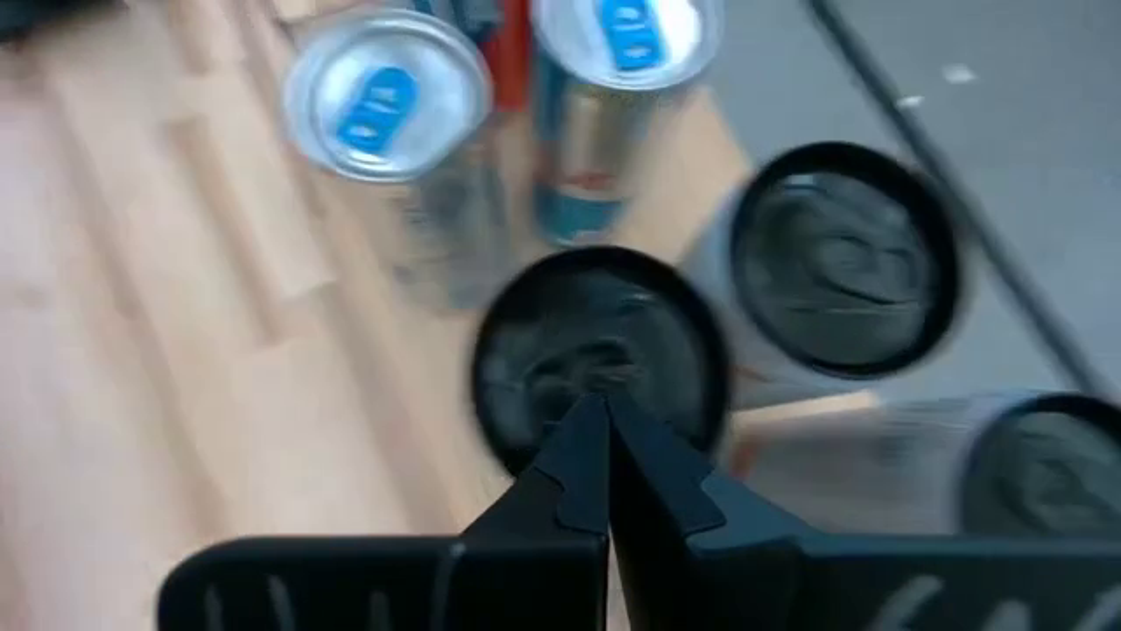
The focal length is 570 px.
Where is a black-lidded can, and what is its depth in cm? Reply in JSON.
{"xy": [598, 323], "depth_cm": 12.0}
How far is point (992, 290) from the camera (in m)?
1.367
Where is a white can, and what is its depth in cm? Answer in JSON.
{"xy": [824, 263], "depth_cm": 12.5}
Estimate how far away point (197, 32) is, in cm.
46.2
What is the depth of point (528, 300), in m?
0.120
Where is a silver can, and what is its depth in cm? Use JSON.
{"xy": [387, 90], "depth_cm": 14.9}
